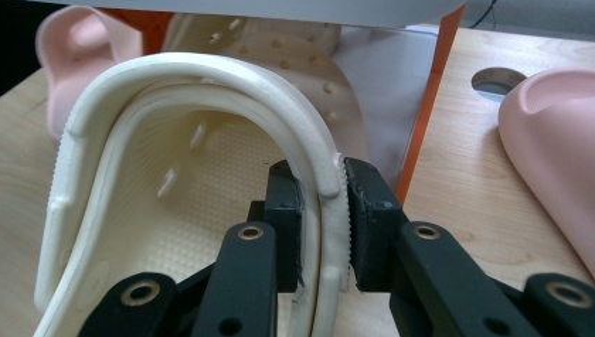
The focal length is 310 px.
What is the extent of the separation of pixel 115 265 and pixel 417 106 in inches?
9.89

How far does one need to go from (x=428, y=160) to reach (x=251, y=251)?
0.217m

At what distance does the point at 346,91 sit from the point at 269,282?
120mm

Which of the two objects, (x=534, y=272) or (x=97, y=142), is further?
(x=534, y=272)

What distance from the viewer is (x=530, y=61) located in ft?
0.975

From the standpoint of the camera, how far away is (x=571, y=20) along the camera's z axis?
1.334 meters

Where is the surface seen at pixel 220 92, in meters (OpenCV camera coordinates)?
(-0.024, -0.023, 0.094)

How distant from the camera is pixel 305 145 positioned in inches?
3.51

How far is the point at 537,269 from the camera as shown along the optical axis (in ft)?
0.624

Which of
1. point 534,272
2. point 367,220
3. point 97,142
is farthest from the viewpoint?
point 534,272

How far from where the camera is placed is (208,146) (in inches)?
6.64

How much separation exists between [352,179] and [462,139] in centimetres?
20.2

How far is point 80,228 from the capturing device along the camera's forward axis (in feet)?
0.355

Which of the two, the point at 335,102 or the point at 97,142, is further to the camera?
the point at 335,102

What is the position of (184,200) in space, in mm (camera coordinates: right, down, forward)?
(-61, 17, 167)

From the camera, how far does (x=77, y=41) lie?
0.366 meters

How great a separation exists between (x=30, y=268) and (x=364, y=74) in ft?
1.099

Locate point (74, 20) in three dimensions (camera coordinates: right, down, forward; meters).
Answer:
(-0.256, -0.170, 0.349)

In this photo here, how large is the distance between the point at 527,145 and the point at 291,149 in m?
0.202

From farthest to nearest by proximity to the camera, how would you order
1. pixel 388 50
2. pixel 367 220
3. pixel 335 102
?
pixel 388 50 → pixel 335 102 → pixel 367 220

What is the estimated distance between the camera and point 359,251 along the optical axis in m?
0.083

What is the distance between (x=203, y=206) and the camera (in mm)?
165

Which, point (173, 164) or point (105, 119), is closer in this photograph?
point (105, 119)
